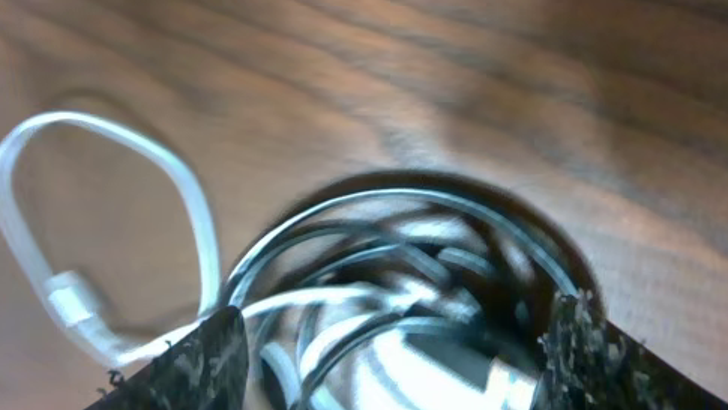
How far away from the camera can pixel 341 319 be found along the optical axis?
170 millimetres

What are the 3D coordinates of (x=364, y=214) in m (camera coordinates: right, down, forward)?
(0.000, 0.003, 0.159)

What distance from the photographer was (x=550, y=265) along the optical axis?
0.446 feet

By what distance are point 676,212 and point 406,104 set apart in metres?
0.078

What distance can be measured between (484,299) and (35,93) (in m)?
0.206

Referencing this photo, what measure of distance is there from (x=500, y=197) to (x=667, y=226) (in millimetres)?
43

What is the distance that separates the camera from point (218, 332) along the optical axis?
3.49 inches

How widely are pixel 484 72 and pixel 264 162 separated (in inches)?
3.20

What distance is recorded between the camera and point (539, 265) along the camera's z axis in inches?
5.44

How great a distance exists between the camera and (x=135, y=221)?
206 mm

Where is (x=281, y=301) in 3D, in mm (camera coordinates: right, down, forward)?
(-29, 34, 175)

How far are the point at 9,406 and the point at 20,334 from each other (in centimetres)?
5.3

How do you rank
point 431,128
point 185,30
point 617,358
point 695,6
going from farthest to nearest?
point 185,30
point 431,128
point 695,6
point 617,358

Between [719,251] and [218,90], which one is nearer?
[719,251]

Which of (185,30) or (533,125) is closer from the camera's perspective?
(533,125)

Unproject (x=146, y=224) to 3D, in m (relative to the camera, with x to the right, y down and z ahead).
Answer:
(-0.089, 0.008, 0.203)

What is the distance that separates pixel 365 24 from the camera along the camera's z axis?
5.65 inches

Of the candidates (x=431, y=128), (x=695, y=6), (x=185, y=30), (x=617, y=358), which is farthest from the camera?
(x=185, y=30)

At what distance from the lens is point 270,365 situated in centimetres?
19.2

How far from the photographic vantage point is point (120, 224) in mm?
210

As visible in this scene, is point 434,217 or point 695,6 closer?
point 695,6

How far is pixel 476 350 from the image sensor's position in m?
0.130

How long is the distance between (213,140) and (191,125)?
0.037 feet
